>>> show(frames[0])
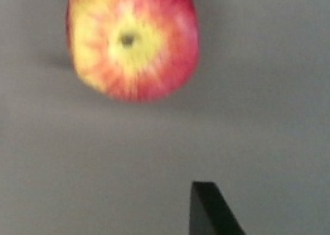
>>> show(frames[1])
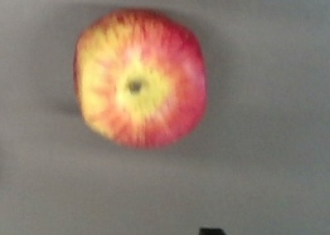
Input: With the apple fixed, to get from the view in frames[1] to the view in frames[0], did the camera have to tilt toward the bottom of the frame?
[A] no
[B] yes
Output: [B] yes
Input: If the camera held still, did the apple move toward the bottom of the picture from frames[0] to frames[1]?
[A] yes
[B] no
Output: [A] yes
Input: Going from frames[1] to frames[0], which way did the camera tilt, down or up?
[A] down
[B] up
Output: [A] down
